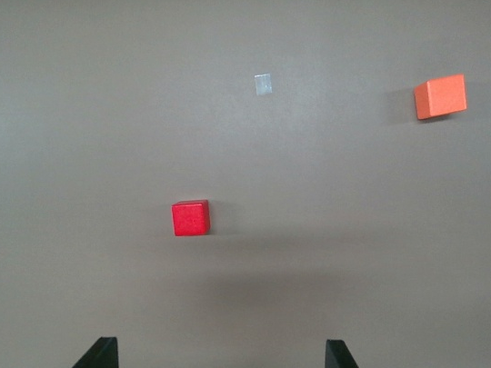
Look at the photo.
Q1. does the gripper's pointing line pass within 4 cm of the red block at (190, 218)
Yes or no?
A1. No

Q2. I need the approach-axis distance from the fingertips to the red block at (190, 218). Report lengths in centimetres. Roughly is fine.
A2. 38 cm

